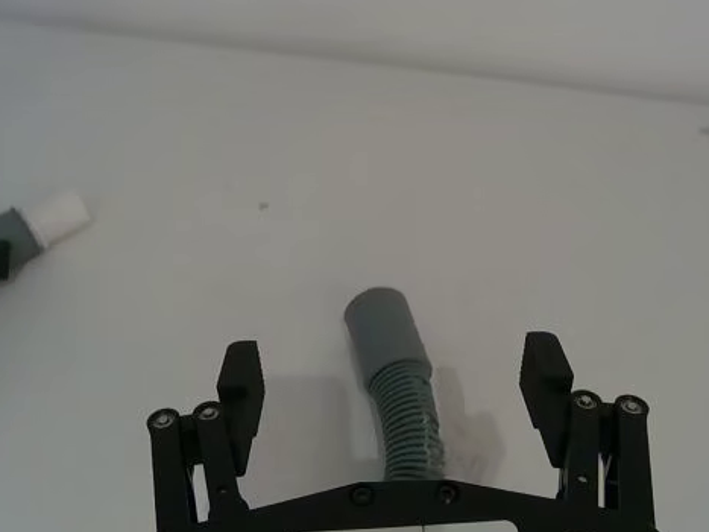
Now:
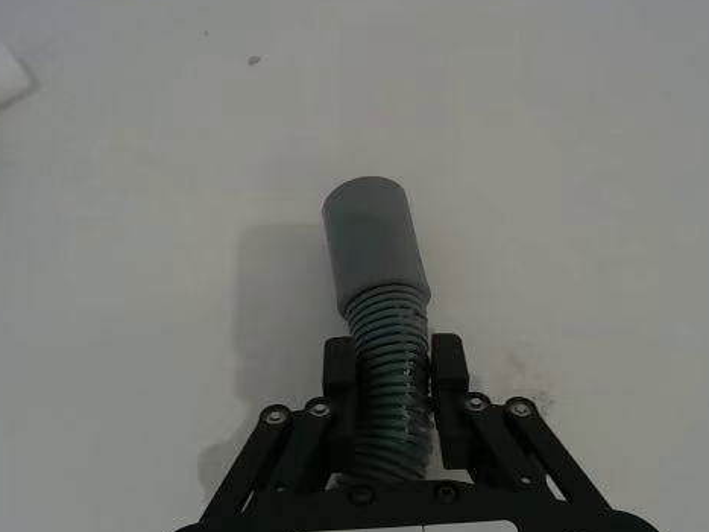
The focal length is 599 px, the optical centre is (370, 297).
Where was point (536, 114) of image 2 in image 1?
[472, 249]
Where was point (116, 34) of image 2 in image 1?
[156, 185]
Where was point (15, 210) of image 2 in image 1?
[72, 313]
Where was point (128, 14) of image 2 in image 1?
[165, 171]
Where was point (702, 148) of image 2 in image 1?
[595, 275]
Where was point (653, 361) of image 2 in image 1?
hidden
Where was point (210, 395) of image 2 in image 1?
hidden
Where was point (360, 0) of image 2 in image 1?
[342, 165]
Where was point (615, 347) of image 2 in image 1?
hidden
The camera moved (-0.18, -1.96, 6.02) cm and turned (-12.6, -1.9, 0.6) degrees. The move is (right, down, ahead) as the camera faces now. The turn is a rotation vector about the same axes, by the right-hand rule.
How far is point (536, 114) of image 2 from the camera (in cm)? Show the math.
Same point in image 1: (472, 249)
Lens distortion: small
With the camera's turn undone = (472, 249) rotated by (12.6, 1.9, -0.6) degrees = (496, 110)
Parallax in x = 496 − 536 = -40 px
Pixels from centre = 496 − 370 = 126 px
Depth = (focal length × move right − pixels from centre × move ahead) / parallax = (599 × (-0.18) − 126 × 6.02) / (-40) = (-107.82 − 758.52) / (-40) = -866.34 / (-40) = 21.7 cm
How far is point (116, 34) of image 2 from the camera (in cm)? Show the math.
Same point in image 1: (156, 185)
Lens distortion: small
With the camera's turn undone = (156, 185) rotated by (12.6, 1.9, -0.6) degrees = (163, 45)
Parallax in x = 163 − 116 = 47 px
Pixels from centre = 163 − 370 = -207 px
Depth = (focal length × move right − pixels from centre × move ahead) / parallax = (599 × (-0.18) − (-207) × 6.02) / 47 = (-107.82 − (-1246.14)) / 47 = 1138.32 / 47 = 24.2 cm
